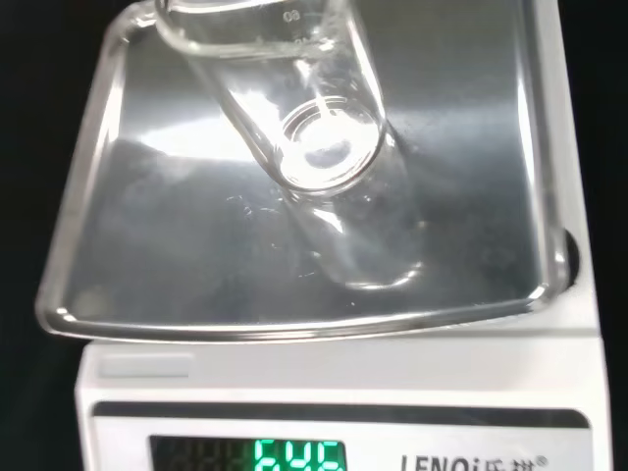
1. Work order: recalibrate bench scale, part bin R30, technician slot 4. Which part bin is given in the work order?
The work order gives part bin R30.
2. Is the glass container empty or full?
empty
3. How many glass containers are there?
one
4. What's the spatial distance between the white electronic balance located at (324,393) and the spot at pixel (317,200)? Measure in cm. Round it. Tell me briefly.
Roughly 7 centimetres.
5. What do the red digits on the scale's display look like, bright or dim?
The lit digits on the display are green, not red, and they look bright.
